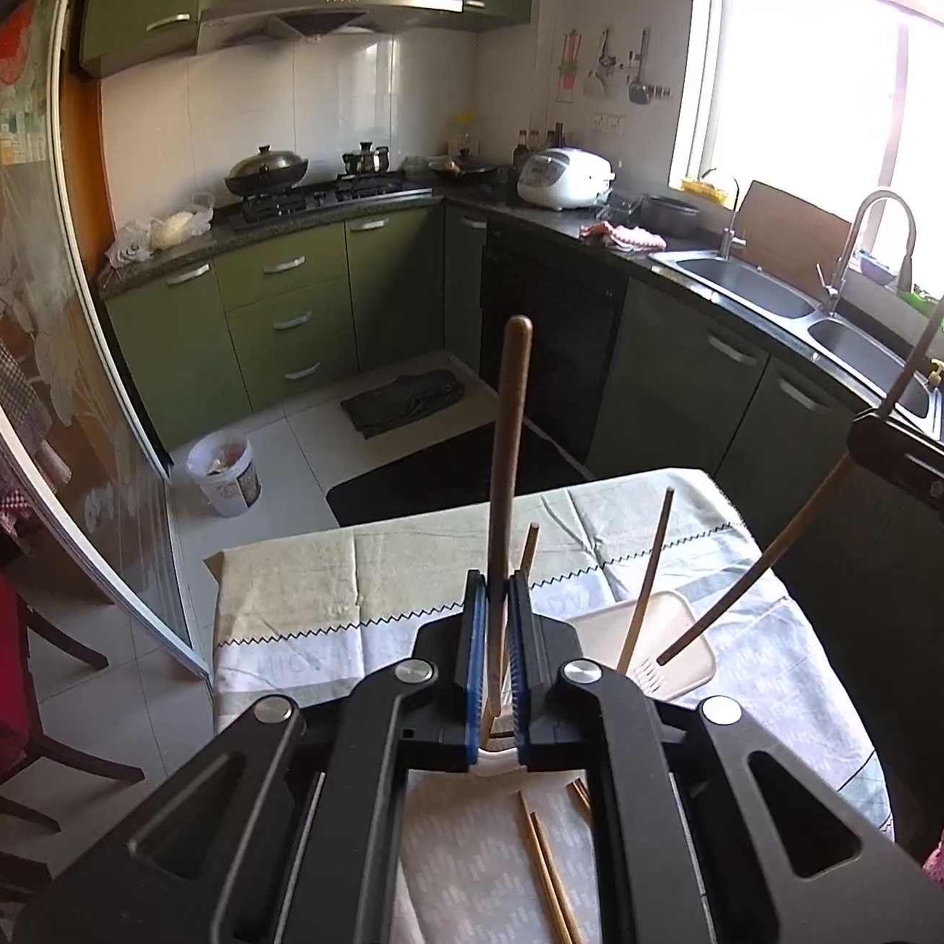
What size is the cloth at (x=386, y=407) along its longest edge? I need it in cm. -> 48.1
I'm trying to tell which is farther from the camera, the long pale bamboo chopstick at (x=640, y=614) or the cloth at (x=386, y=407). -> cloth
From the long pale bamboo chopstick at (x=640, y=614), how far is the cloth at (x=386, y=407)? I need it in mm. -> 1628
